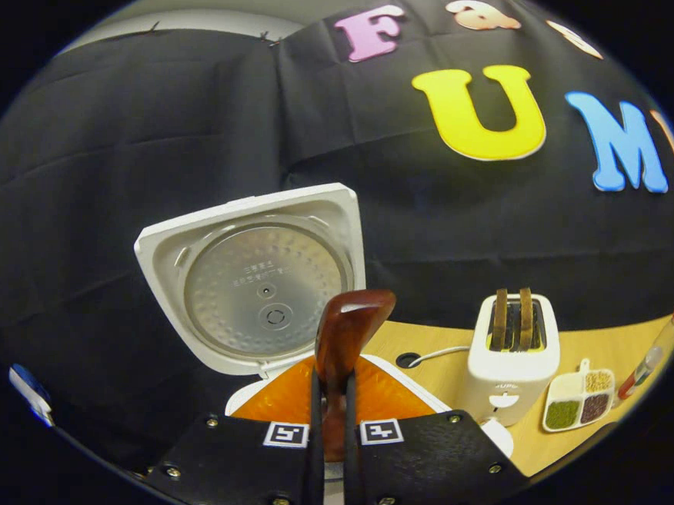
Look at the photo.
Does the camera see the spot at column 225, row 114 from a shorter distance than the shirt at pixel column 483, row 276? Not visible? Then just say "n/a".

n/a

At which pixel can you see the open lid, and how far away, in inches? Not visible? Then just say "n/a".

column 256, row 277, 9.3 inches

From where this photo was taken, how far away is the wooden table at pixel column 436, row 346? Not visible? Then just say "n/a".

19.9 inches

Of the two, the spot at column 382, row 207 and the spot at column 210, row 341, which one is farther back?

the spot at column 382, row 207

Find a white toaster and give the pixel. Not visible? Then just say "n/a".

column 512, row 350

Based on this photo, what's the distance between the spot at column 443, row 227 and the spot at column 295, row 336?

19.2 inches

